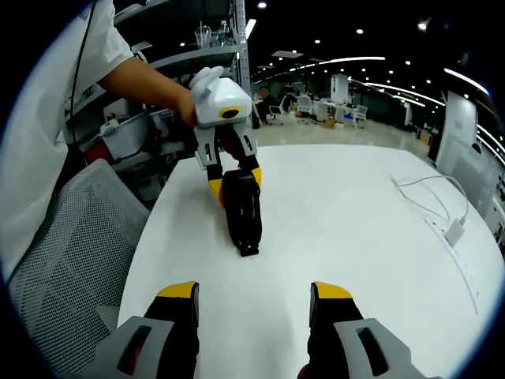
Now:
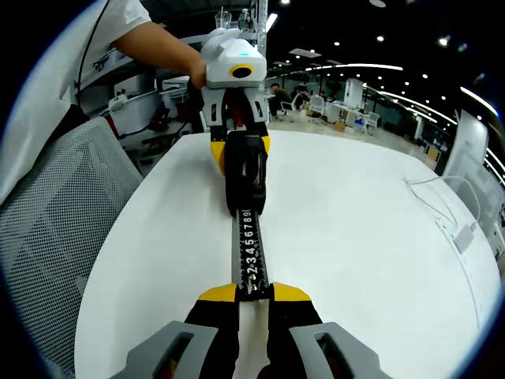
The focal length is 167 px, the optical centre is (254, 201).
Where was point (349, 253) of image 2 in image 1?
[339, 265]
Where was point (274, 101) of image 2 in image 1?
[263, 106]
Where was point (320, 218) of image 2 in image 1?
[312, 235]
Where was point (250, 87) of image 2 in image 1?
[238, 122]
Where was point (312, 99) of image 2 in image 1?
[299, 100]
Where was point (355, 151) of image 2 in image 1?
[344, 157]
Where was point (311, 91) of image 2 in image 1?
[297, 91]
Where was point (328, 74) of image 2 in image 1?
[312, 72]
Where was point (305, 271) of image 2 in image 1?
[301, 284]
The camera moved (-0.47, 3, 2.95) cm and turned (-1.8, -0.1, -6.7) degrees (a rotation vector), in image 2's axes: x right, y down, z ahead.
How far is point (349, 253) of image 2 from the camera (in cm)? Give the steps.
Same point in image 1: (339, 265)
Lens distortion: too large to triangulate
Estimated depth ≈ 15.2 cm
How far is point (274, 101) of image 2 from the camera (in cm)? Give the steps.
Same point in image 1: (263, 106)
Lens distortion: too large to triangulate
Estimated depth ≈ 371.1 cm
